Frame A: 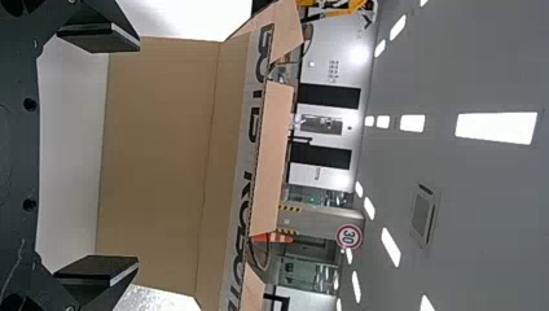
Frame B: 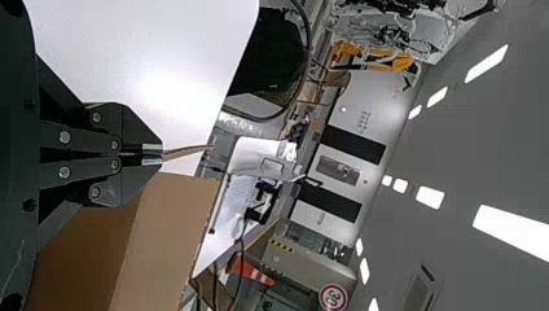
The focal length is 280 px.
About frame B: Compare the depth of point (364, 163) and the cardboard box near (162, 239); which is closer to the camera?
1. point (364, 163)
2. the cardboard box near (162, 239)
2. the cardboard box near (162, 239)
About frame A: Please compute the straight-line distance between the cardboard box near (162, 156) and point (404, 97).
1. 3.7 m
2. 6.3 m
2. 6.3 m
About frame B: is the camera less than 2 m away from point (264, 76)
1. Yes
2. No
1. Yes
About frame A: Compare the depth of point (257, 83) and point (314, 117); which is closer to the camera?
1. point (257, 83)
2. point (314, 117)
1. point (257, 83)
